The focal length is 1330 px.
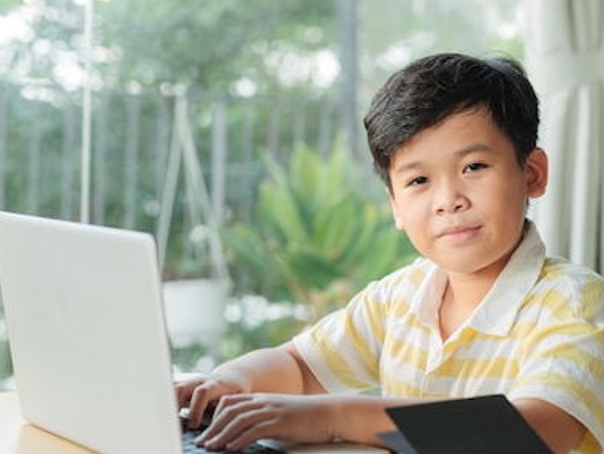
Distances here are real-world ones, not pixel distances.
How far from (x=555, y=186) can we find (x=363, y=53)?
24.4 inches

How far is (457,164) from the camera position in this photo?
153 cm

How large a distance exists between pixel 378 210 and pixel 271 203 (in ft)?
1.03

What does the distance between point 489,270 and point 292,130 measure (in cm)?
182

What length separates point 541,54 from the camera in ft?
10.5

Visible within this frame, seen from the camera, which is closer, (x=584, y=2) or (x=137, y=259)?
(x=137, y=259)

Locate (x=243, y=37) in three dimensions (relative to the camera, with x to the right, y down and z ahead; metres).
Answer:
(-0.14, -0.46, 3.23)

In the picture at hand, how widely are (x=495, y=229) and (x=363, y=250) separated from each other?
192 centimetres

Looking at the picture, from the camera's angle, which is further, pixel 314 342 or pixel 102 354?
pixel 314 342

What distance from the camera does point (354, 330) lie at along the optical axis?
1.73 m

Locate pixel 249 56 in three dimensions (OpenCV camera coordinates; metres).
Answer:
(-0.13, -0.41, 3.24)

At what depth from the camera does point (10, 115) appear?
2914mm

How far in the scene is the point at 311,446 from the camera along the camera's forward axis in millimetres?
1357

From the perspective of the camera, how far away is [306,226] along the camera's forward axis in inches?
134

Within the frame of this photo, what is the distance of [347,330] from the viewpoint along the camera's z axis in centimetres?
173

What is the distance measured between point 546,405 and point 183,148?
1.96 meters

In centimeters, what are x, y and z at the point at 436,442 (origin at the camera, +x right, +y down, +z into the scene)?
(12, 20, 120)

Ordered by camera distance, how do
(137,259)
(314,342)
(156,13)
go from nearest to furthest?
(137,259) < (314,342) < (156,13)

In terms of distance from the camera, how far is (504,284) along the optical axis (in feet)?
5.02

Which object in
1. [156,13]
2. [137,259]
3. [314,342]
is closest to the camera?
[137,259]

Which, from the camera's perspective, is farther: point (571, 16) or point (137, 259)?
point (571, 16)

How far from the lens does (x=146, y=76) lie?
3.08 m

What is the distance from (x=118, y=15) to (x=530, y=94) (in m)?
1.61
